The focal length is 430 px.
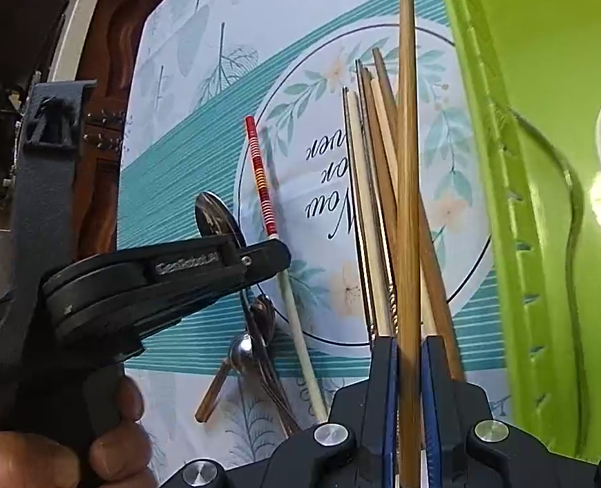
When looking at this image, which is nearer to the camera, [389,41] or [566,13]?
[566,13]

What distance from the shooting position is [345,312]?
0.776ft

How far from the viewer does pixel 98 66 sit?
621 millimetres

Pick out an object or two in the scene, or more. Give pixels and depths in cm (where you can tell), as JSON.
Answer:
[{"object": "brown bamboo chopstick", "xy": [407, 160]}, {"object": "metal utensil", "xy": [575, 215], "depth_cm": 14.9}]

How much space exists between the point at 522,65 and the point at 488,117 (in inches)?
2.08

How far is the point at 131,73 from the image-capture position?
67.5 centimetres

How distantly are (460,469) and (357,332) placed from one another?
0.161m

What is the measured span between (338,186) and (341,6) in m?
0.132

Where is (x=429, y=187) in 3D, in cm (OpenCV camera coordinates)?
(6.4, -2.9, 20.5)

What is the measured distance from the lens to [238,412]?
300mm

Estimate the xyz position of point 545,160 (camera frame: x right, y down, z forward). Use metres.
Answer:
(0.104, -0.037, 0.159)

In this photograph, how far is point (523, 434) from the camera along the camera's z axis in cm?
6.9

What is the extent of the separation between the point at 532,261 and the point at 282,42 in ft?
0.810

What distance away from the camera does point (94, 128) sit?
1.985 ft

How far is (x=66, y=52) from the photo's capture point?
1.831 feet

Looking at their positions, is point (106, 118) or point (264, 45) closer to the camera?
point (264, 45)

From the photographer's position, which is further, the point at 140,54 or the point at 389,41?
the point at 140,54

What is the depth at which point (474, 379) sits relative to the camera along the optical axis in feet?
0.590
